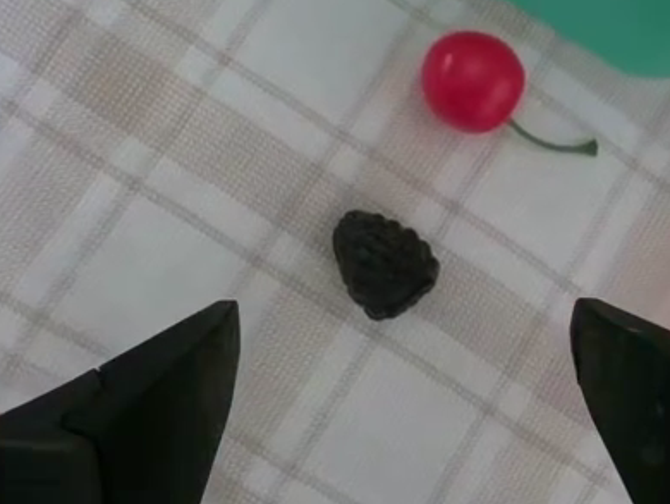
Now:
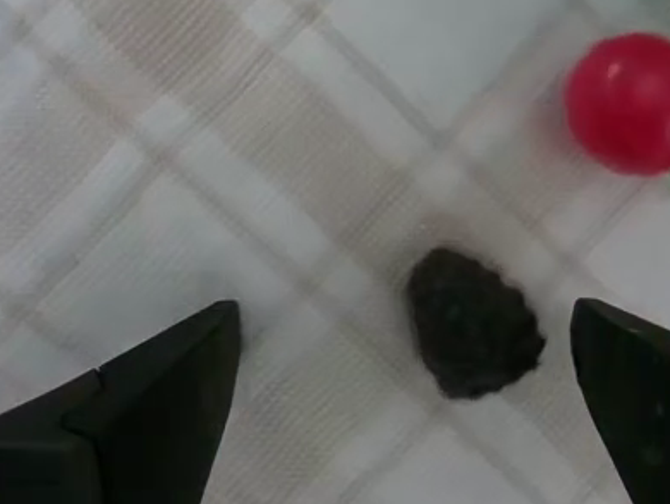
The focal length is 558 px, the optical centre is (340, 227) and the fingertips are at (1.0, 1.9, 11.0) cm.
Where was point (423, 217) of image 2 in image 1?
[338, 192]
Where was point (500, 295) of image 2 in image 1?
[399, 234]
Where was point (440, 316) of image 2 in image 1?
[355, 258]
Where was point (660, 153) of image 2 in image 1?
[491, 115]
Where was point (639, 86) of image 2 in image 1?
[467, 70]
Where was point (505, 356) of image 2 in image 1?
[406, 277]
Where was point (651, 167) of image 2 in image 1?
[487, 126]
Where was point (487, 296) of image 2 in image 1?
[389, 237]
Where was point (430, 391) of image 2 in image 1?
[362, 318]
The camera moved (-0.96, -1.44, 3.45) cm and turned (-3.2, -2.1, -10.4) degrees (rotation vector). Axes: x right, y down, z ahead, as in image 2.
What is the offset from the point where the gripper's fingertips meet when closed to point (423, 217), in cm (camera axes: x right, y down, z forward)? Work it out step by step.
In image 1: (338, 192)
Lens distortion: small
With the camera's turn undone = (338, 192) rotated by (3.2, 2.1, 10.4) degrees = (368, 163)
Disparity in x = 368 − 423 = -55 px
Pixels from centre = 368 − 340 = 28 px
Depth = (focal length × move right − pixels from centre × move ahead) ÷ disparity = (558 × (-0.96) − 28 × 3.45) ÷ (-55) = (-535.68 − 96.6) ÷ (-55) = -632.28 ÷ (-55) = 11.5 cm
Right of the camera = (x − centre x) × depth ÷ focal length = (423 − 340) × 11.5 ÷ 558 = 1.7 cm
Down from the camera = (y − centre y) × depth ÷ focal length = (217 − 227) × 11.5 ÷ 558 = -0.2 cm
Offset = (right, down, depth) − fingertips = (1.7, -0.2, 11.5) − (1.0, 1.9, 11.0) = (0.7, -2.1, 0.5) cm
If I closed now, would that point be between the fingertips? no
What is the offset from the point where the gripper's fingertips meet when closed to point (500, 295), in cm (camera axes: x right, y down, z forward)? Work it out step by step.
In image 1: (399, 234)
Lens distortion: small
With the camera's turn undone = (399, 234) rotated by (3.2, 2.1, 10.4) degrees = (420, 215)
Disparity in x = 420 − 500 = -80 px
Pixels from centre = 420 − 340 = 80 px
Depth = (focal length × move right − pixels from centre × move ahead) ÷ disparity = (558 × (-0.96) − 80 × 3.45) ÷ (-80) = (-535.68 − 276) ÷ (-80) = -811.68 ÷ (-80) = 10.1 cm
Right of the camera = (x − centre x) × depth ÷ focal length = (500 − 340) × 10.1 ÷ 558 = 2.9 cm
Down from the camera = (y − centre y) × depth ÷ focal length = (295 − 227) × 10.1 ÷ 558 = 1.2 cm
Offset = (right, down, depth) − fingertips = (2.9, 1.2, 10.1) − (1.0, 1.9, 11.0) = (1.9, -0.7, -0.9) cm
If I closed now, would that point be between the fingertips? yes
